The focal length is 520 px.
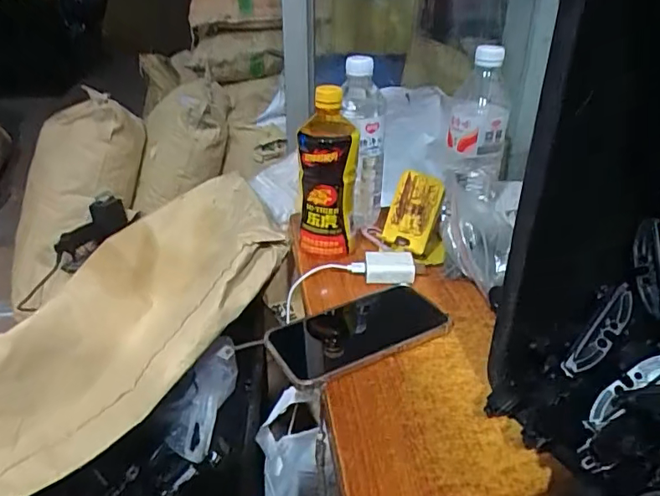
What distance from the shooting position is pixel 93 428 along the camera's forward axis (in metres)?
0.699

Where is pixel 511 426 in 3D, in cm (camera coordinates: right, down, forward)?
(14.1, 13.9, 40.3)

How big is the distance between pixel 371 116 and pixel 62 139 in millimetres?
1076

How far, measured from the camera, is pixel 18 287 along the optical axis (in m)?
1.369

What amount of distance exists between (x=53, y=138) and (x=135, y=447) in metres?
0.973

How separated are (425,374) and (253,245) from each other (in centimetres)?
36.1

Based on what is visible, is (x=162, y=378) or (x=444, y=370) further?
(x=162, y=378)

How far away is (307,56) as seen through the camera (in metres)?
1.270

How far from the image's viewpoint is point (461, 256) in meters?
0.571

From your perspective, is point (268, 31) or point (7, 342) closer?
point (7, 342)

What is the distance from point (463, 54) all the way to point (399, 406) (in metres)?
1.574

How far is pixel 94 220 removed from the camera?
1.346 m

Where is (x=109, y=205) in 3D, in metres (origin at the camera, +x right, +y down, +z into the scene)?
(-0.575, -0.110, 1.351)

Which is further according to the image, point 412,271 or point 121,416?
point 121,416

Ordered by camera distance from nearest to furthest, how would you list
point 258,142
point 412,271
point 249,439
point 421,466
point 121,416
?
point 421,466
point 412,271
point 121,416
point 249,439
point 258,142

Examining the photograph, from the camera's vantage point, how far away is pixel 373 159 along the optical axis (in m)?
0.648

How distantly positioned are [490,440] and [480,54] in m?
0.412

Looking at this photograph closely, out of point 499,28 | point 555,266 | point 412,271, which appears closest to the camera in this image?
point 555,266

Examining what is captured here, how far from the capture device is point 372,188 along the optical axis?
2.193ft

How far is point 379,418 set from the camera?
0.413m

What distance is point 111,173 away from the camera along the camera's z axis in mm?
1380

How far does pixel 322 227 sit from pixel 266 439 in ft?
1.087

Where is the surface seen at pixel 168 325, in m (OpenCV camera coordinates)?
(-0.244, 0.117, 0.786)
